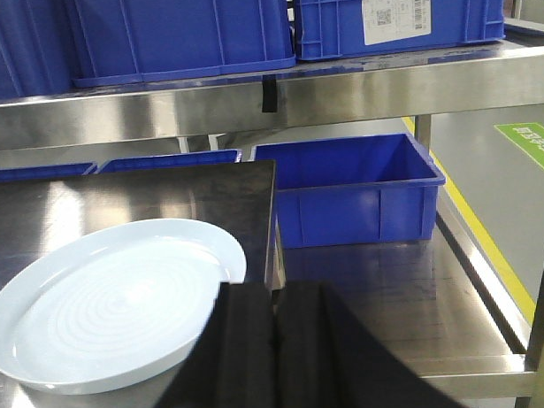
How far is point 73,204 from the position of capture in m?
0.502

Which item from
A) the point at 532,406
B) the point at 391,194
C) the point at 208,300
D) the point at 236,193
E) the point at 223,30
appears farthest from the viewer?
the point at 391,194

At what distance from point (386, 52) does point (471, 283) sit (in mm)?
535

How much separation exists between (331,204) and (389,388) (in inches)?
39.45

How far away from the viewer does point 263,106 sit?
517 millimetres

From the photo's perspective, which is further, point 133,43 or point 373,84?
point 133,43

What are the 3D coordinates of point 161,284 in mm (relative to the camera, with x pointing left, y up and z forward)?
(84, -62, 339)

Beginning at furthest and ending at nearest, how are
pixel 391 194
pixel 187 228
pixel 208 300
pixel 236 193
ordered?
1. pixel 391 194
2. pixel 236 193
3. pixel 187 228
4. pixel 208 300

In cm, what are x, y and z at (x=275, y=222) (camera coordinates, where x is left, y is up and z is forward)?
(-0.4, -1.9, 45.2)

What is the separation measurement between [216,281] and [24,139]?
37.2cm

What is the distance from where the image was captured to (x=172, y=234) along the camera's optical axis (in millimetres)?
397

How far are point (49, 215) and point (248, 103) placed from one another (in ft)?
0.827

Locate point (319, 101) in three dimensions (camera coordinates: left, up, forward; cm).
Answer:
(-5.6, 12.0, 51.2)

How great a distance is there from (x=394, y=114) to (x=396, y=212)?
0.599 metres

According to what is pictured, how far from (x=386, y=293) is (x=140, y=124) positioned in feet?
2.111

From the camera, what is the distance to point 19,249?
417 mm

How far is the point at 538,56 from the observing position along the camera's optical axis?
47.4cm

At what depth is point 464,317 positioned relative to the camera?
852 millimetres

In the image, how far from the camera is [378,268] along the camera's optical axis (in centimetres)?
102.9

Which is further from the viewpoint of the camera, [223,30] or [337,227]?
[337,227]

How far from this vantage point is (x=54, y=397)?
25.6 centimetres

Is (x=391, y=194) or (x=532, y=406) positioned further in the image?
(x=391, y=194)

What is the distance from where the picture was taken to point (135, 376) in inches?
9.97
